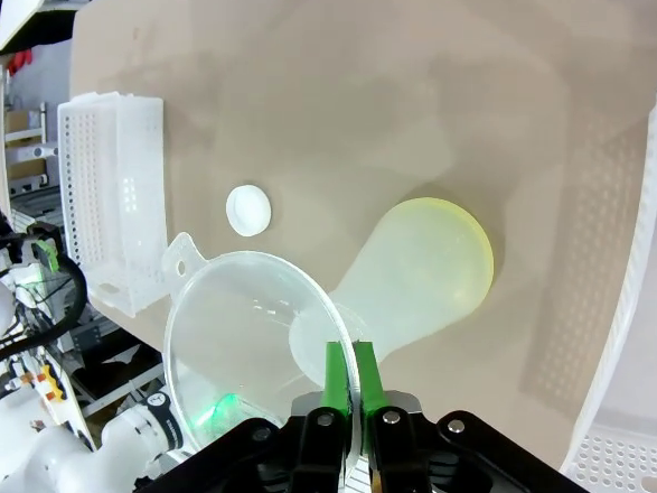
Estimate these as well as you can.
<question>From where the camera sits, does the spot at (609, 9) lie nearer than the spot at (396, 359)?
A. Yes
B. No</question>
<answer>A</answer>
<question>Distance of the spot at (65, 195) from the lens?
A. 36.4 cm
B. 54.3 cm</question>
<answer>B</answer>
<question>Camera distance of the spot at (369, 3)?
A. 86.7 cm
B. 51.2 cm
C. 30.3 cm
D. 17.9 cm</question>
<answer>C</answer>
